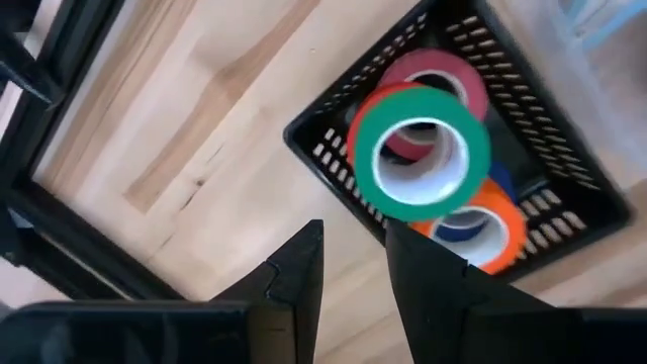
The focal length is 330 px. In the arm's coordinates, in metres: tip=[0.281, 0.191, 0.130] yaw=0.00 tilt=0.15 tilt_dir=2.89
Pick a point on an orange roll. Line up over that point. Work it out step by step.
Orange roll: at (495, 228)
Where the gripper would land: (363, 193)
Error right in the image: about 0.076 m
Error up in the image: about -0.030 m
Image right, in the arm's axes = (cos(yaw), sin(yaw)) = (cos(0.00), sin(0.00)) = (1.000, 0.000)
Image up, in the arm's axes = (-sin(yaw), cos(yaw)) = (0.000, 1.000)
Move = error right * image right + error up * image up = 0.076 * (1.000, 0.000) + (-0.030) * (0.000, 1.000) = (0.076, -0.030) m
Goal = tip + move = (0.281, 0.191) + (0.076, -0.030) = (0.357, 0.161) m
Length of the move = sqrt(0.076^2 + (-0.030)^2) = 0.082 m
Lined up before moving (within 0.02 m)? 0.082 >= 0.02, so no
